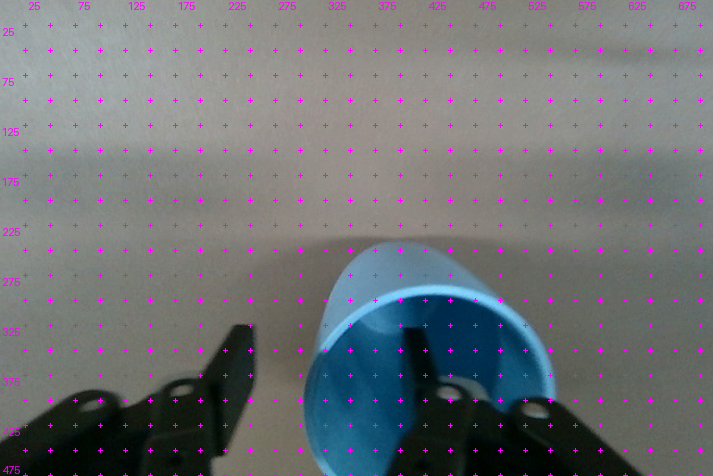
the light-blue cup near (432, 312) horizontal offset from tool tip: right by 0.049 meters
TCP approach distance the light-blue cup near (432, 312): 0.071 meters
